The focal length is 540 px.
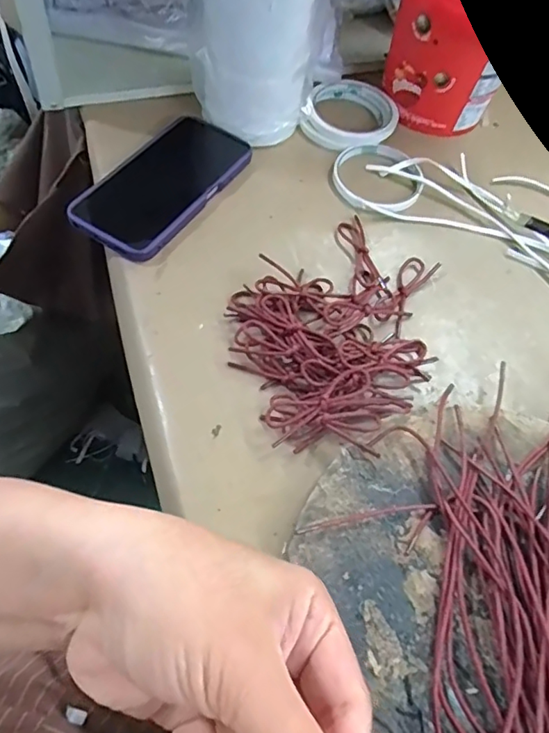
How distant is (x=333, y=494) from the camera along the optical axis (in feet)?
1.081

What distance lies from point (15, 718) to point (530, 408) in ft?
1.327

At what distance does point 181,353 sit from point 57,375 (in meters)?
0.473

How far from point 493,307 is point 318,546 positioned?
24.0 centimetres

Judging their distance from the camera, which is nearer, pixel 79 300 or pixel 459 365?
pixel 459 365

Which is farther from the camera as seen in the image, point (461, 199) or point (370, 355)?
point (461, 199)

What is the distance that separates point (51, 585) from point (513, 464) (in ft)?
0.931

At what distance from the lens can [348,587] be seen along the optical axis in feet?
0.997

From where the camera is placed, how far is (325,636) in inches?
7.13

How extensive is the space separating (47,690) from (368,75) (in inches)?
24.10

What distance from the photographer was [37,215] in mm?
561

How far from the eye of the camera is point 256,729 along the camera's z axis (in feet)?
0.483

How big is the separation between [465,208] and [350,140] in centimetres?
12.1

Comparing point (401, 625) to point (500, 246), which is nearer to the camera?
point (401, 625)

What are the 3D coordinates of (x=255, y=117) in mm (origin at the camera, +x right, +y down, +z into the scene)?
(-17, -215, 471)

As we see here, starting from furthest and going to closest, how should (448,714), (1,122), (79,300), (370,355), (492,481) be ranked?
(1,122), (79,300), (370,355), (492,481), (448,714)

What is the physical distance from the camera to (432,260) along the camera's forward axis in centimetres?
44.6

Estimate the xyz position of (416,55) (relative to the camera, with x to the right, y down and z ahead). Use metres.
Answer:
(0.123, -0.268, 0.470)

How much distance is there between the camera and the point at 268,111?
46.8 centimetres

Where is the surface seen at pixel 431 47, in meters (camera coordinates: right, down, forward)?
(0.132, -0.268, 0.457)

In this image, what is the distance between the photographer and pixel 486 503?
32.9cm

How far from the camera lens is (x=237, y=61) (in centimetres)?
43.5

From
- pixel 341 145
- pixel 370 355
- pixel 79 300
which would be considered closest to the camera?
pixel 370 355
